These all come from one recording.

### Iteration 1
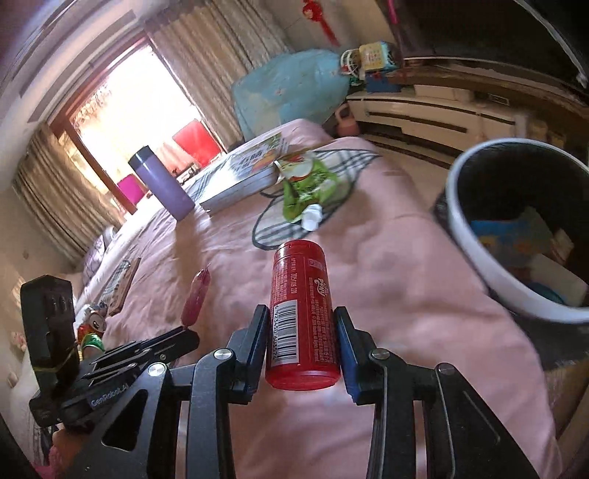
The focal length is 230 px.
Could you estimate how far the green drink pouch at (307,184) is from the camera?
25.3 centimeters

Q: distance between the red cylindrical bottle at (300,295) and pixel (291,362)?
3.3 centimeters

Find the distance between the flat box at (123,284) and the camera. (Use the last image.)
43.3 centimeters

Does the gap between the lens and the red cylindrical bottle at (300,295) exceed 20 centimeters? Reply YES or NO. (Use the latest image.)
NO


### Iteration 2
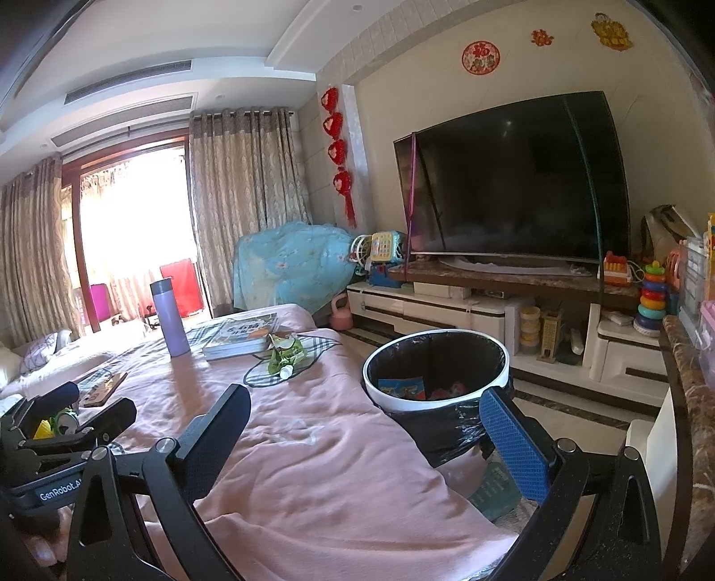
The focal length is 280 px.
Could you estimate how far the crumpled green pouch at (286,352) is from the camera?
47.0 centimeters

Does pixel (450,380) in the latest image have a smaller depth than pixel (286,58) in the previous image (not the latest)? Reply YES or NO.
YES

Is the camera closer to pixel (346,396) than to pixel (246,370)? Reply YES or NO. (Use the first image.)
NO

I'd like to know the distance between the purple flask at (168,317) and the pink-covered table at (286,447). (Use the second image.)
51.4 centimeters

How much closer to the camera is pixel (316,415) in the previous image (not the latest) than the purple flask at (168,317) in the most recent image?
44.9 centimeters

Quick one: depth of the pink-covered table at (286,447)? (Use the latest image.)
26.6 centimeters

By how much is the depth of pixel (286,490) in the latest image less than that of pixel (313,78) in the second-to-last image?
104.0 centimeters

